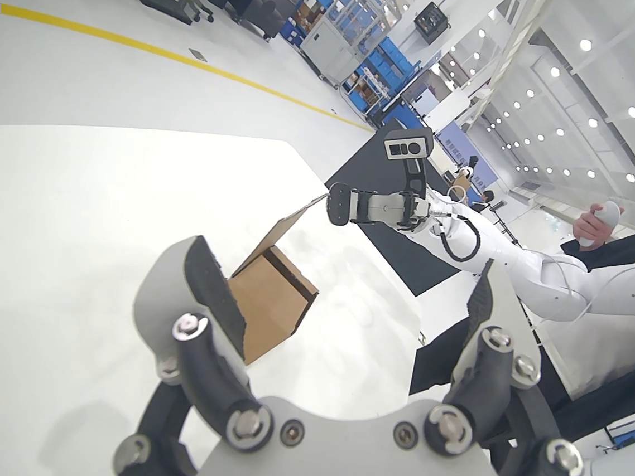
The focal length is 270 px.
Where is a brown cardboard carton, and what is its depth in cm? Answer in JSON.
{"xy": [274, 296], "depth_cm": 26.0}
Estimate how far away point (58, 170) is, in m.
0.26
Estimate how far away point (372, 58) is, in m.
5.96
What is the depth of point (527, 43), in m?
5.43
